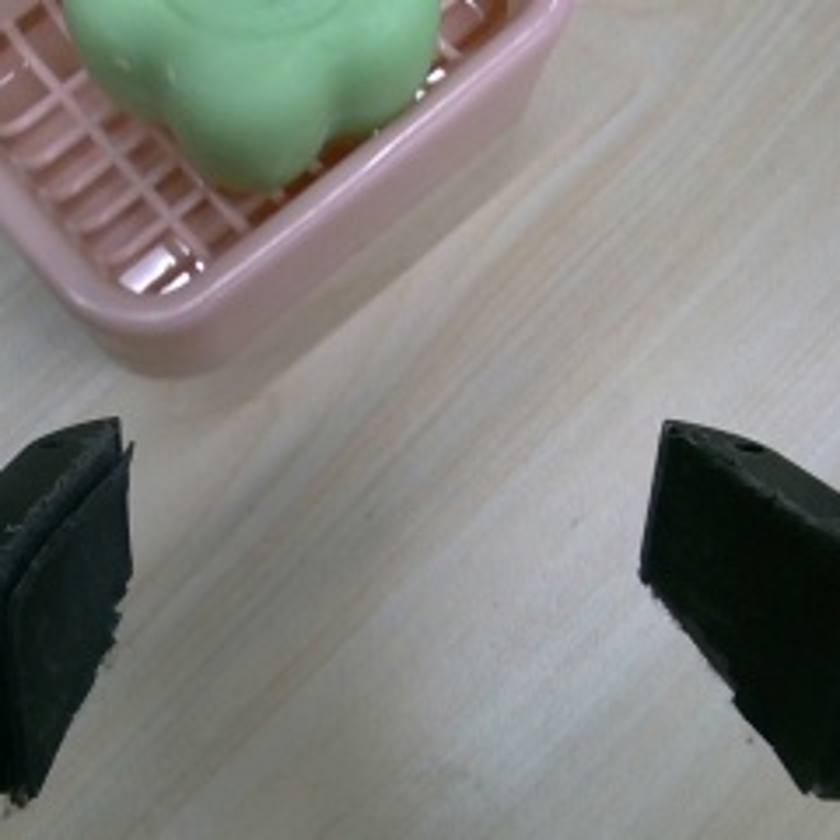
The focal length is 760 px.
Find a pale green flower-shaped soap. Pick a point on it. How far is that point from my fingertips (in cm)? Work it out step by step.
Where the fingertips would meet: pixel (387, 470), depth ≈ 11.4 cm
Pale green flower-shaped soap: pixel (267, 78), depth ≈ 12.3 cm
Ahead = object depth − fingertip depth = 12.3 − 11.4 = 0.9 cm
Right of the fingertips ≈ -1.8 cm
Down from the fingertips ≈ -6.3 cm
Total distance = √(ahead² + right² + down²) = √(0.9² + (-1.8)² + (-6.3)²) = 6.6 cm
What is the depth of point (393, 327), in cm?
17.0
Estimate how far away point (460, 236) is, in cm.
17.4
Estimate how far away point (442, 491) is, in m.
0.167
